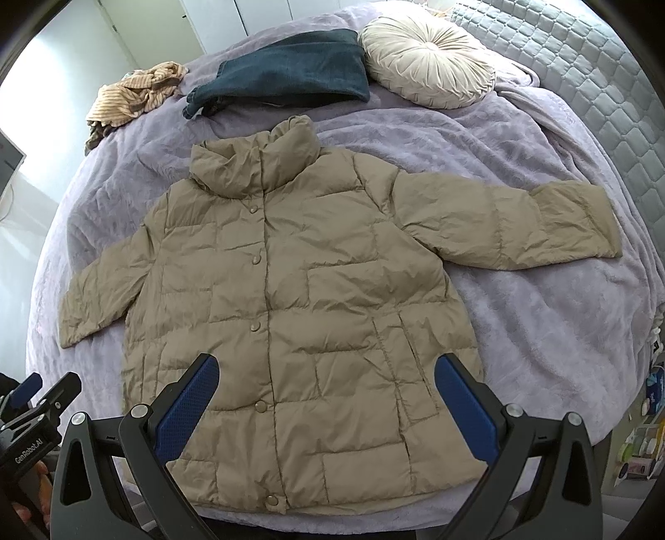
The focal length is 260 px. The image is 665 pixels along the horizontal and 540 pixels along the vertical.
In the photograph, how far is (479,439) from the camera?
0.065m

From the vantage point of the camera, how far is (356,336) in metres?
0.307

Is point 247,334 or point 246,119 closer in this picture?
point 247,334

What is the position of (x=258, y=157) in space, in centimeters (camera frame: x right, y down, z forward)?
(-11.7, -21.6, 39.3)

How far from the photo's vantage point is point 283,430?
0.836 ft

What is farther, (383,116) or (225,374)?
(383,116)

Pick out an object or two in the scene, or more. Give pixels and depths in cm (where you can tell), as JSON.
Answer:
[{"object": "tan quilted puffer jacket", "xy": [290, 299], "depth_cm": 33.4}, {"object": "striped beige garment", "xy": [133, 94]}, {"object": "lilac bedspread", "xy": [519, 312], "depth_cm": 28.8}, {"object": "round cream cushion", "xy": [428, 57]}, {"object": "quilted grey headboard", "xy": [582, 74]}]

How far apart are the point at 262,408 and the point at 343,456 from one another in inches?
4.34

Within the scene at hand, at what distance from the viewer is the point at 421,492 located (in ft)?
0.681

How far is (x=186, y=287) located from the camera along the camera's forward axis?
35.3cm

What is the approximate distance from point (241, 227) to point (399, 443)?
38.5cm

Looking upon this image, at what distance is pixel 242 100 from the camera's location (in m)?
0.459

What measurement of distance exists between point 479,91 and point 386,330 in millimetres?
586

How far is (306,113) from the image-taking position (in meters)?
0.501

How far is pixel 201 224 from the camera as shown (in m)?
0.401

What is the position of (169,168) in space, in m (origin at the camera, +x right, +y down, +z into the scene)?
(-0.322, -0.233, 0.412)

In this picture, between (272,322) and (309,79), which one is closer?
(272,322)

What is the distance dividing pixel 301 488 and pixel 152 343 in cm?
29.9
